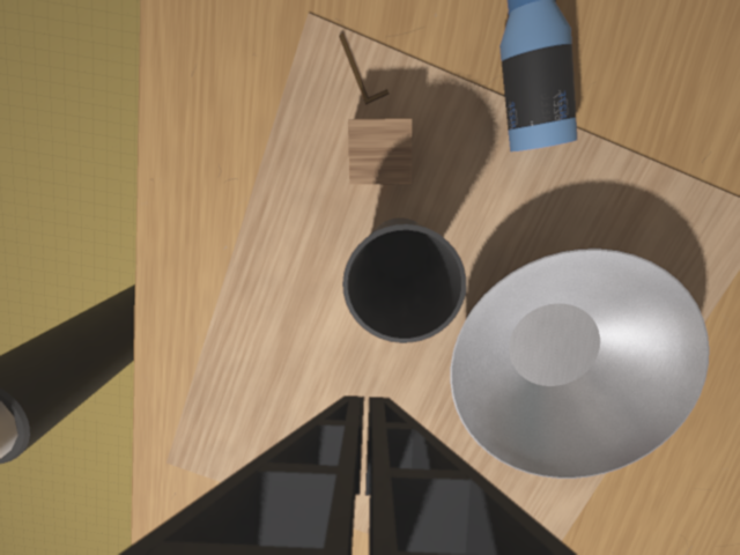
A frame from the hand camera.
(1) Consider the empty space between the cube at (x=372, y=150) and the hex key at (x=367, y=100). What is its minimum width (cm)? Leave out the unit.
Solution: 1.3
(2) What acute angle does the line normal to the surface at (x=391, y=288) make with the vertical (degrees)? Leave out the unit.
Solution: 84
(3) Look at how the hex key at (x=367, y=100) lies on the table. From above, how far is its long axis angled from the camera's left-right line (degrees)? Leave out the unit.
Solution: 67
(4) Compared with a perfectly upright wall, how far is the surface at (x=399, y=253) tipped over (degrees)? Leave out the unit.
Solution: 90
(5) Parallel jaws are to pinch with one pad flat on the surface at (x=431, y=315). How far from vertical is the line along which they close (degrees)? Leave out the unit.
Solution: 84
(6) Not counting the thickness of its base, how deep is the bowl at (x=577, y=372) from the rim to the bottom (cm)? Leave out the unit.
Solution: 4.8
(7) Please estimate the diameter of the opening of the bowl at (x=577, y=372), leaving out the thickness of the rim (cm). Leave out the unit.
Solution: 18.6
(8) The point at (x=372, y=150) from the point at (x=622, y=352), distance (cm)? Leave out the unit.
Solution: 26.2
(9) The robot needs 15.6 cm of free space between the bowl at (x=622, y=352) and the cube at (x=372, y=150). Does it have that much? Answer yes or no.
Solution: No
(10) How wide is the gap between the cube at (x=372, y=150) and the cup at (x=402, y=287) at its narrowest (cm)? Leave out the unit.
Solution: 2.5
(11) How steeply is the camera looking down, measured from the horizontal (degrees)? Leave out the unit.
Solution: 74
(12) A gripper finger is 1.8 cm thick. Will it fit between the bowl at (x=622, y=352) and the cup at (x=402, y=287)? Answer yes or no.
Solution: Yes
